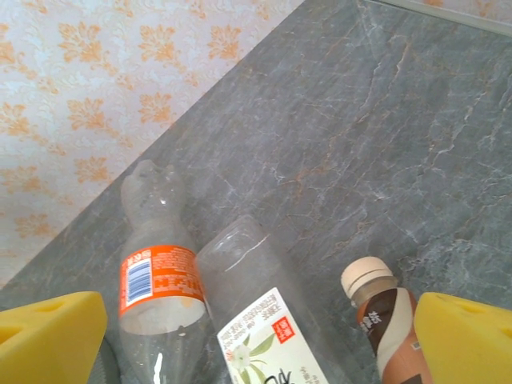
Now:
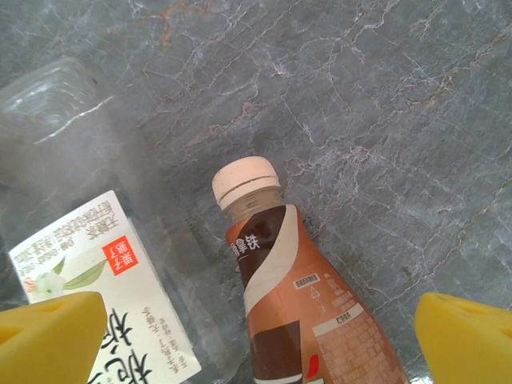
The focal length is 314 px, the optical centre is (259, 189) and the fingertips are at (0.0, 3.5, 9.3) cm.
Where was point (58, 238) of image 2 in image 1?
[245, 321]
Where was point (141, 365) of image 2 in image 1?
out of view
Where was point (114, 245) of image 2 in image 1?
[279, 322]
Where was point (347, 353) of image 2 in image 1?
out of view
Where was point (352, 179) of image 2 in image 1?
[460, 267]
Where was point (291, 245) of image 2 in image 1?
[406, 317]
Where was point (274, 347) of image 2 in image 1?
out of view
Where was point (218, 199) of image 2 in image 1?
[347, 291]
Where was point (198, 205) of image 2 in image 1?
[334, 303]
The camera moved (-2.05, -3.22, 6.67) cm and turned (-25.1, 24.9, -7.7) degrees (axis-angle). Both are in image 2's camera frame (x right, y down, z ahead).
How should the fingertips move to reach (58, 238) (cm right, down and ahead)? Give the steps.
Match in image 1: (245, 321)
Lens distortion: small
Corrected for the turn = (245, 321) rotated by (25.1, -24.9, 7.7) degrees = (92, 169)
Disparity in y = 169 - 238 = -69 px
Pixels from centre = 169 - 189 = -20 px
Depth = (focal length * move down - pixels from centre * move ahead) / disparity = (314 * (-3.22) - (-20) * 6.67) / (-69) = (-1011.08 - (-133.4)) / (-69) = -877.68 / (-69) = 12.7 cm
Right of the camera = (x - centre x) * depth / focal length = (58 - 259) * 12.7 / 314 = -8.1 cm
Down from the camera = (y - centre y) * depth / focal length = (238 - 189) * 12.7 / 314 = 2.0 cm
Offset = (right, down, depth) - fingertips = (-8.1, 2.0, 12.7) - (0.0, 3.5, 9.3) = (-8.1, -1.5, 3.4) cm
Between the fingers? no
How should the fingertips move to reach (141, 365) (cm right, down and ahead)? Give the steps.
Match in image 1: out of view, so can't triangulate
Depth: about 11.9 cm
Right of the camera = (x - centre x) * depth / focal length = (141 - 259) * 11.9 / 314 = -4.5 cm
Down from the camera = (y - centre y) * depth / focal length = (365 - 189) * 11.9 / 314 = 6.7 cm
Offset = (right, down, depth) - fingertips = (-4.5, 6.7, 11.9) - (0.0, 3.5, 9.3) = (-4.5, 3.2, 2.6) cm
Between the fingers? no
